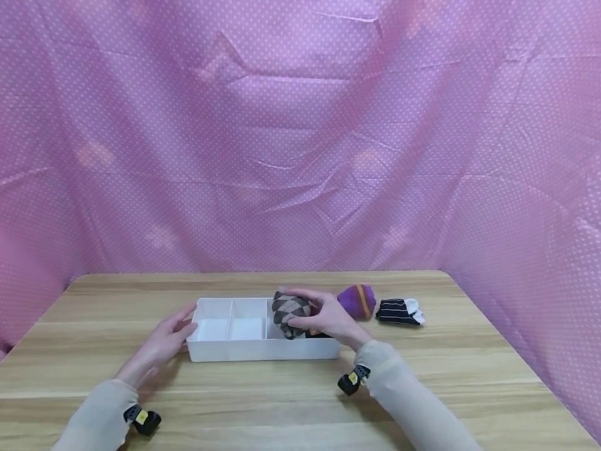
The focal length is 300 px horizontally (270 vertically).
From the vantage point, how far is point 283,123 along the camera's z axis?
2.004 feet

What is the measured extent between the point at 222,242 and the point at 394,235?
45.8 cm

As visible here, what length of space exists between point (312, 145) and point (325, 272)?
397 mm

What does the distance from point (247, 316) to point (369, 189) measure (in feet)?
1.394

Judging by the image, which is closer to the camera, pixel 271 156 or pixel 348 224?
pixel 271 156

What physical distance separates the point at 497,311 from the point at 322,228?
1.603 feet

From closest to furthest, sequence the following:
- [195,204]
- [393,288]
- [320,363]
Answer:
[320,363]
[195,204]
[393,288]

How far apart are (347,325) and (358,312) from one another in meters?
0.175

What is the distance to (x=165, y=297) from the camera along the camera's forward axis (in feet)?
2.363

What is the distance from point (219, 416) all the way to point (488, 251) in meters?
0.740

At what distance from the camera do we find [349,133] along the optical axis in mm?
672

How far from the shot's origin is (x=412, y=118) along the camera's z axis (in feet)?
2.129

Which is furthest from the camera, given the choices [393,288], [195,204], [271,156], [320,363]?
[393,288]

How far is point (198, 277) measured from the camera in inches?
31.84

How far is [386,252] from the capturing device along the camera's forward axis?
843 millimetres

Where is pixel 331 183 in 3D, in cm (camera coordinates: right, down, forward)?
(7.2, -11.0, 71.5)

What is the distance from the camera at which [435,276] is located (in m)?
0.853

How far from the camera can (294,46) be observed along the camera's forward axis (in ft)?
1.790

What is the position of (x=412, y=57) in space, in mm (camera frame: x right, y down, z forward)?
(219, -367, 604)

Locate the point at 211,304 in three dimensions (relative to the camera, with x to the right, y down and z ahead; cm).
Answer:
(-18.9, 18.6, 63.1)

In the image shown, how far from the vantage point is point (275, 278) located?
81.9cm

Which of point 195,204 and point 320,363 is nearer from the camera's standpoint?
point 320,363

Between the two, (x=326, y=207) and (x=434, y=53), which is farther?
(x=326, y=207)
